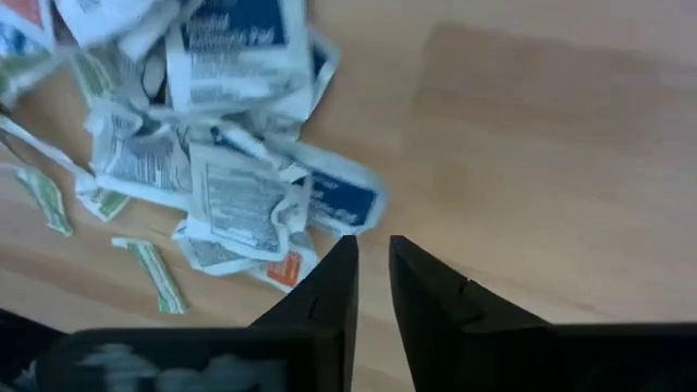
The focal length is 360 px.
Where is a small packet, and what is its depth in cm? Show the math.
Location: (170, 299)
Opposite edges: (128, 238), (182, 313)
Size in pixels = √((182 − 128)² + (313 − 238)²) = 92 px
Physical size ≈ 5.6 cm
Distance from the camera = focal length × physical size / size in pixels = 360 × 5.6 / 92 = 21.9 cm
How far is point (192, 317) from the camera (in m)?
0.224
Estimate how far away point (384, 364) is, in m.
0.195
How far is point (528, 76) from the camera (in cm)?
10.3
